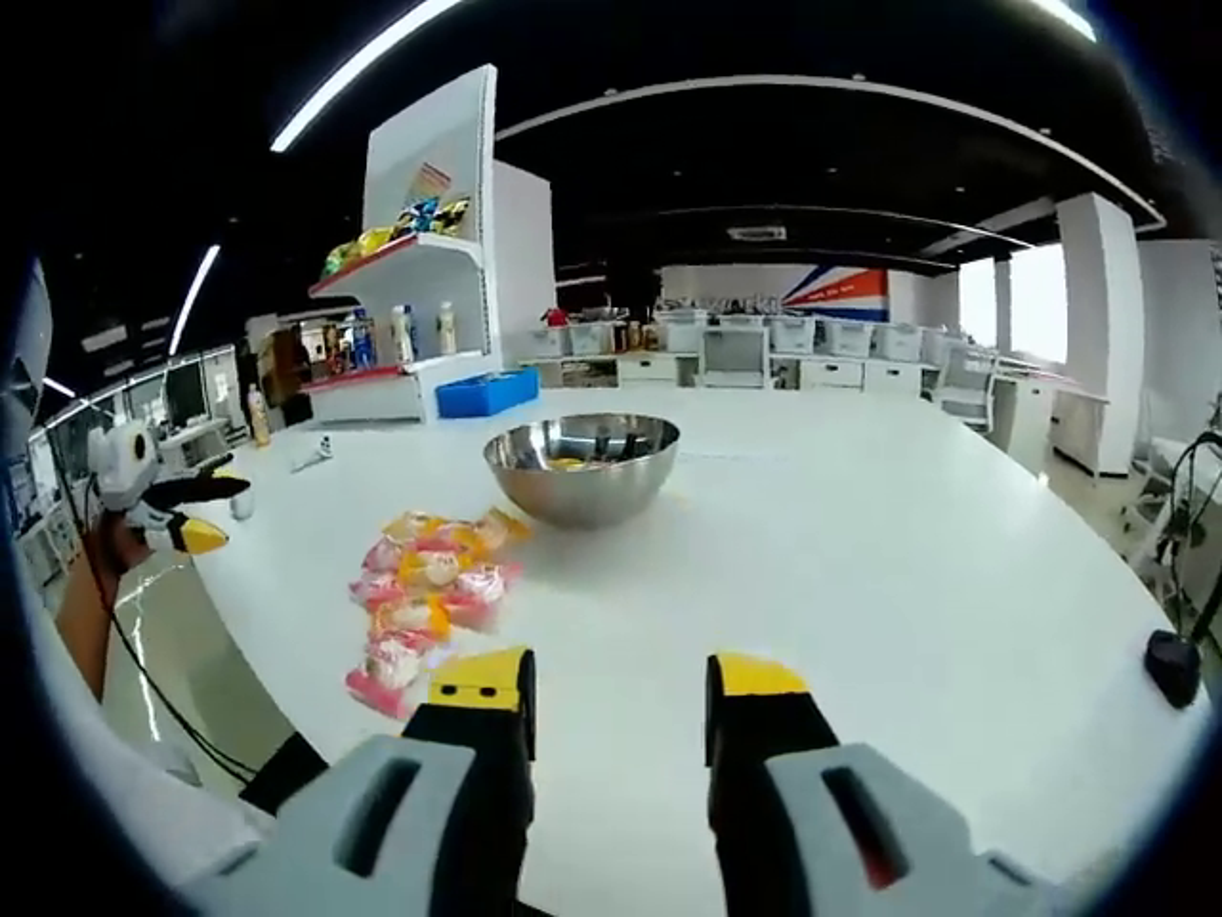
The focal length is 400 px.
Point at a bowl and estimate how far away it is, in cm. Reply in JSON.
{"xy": [573, 505], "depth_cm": 34.0}
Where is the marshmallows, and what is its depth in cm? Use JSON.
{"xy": [424, 593], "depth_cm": 28.7}
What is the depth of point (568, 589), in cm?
31.5
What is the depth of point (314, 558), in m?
0.35
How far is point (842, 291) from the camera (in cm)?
534.0
